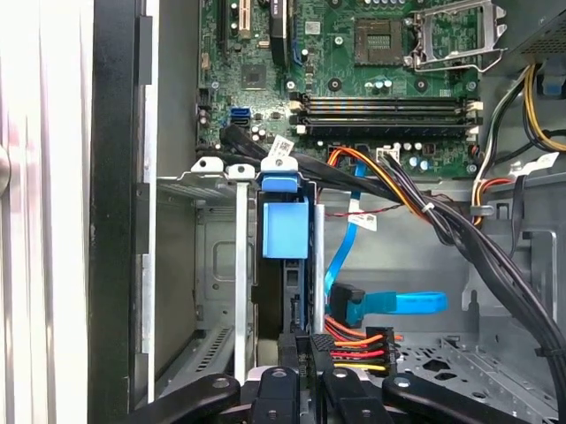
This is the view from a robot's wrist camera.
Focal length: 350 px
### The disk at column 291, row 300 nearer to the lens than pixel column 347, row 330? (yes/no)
yes

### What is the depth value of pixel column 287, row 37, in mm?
255 mm

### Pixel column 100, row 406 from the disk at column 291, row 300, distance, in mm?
94 mm

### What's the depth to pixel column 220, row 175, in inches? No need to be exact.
7 in

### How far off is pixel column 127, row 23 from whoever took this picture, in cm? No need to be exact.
15 cm

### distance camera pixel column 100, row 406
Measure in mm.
148 mm

